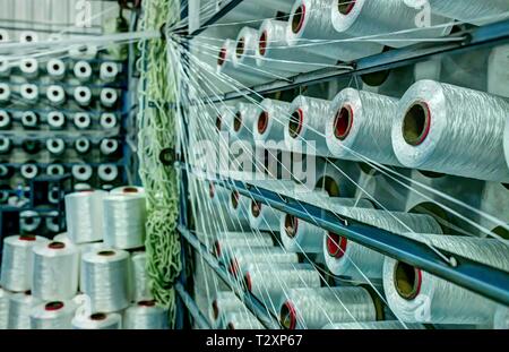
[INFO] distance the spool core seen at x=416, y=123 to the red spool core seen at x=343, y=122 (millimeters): 117
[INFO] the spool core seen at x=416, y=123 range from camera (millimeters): 644
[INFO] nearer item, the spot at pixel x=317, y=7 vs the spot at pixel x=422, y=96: spot at pixel x=422, y=96
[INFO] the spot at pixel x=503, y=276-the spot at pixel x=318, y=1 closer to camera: spot at pixel x=503, y=276
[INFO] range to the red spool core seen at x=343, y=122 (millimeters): 743
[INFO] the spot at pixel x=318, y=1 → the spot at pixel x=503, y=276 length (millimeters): 398
